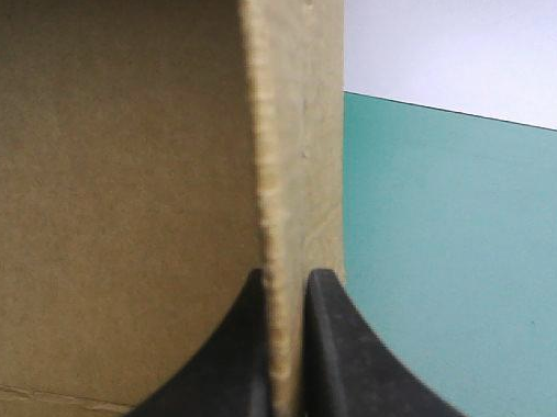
Q: For this image, determine the depth of the teal-green cover seen at (486, 290). Answer in cm. Roughly is fine. Use a full sentence.
A: By my estimate, the teal-green cover seen at (486, 290) is 49 cm from the camera.
Q: How far off is pixel (498, 213) from whoever took this picture, in cm? Roughly is fine. Use a full sentence.
A: From the lens, pixel (498, 213) is about 53 cm away.
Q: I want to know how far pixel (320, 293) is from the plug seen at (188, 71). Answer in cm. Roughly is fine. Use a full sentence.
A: No plug in view, so I can't say.
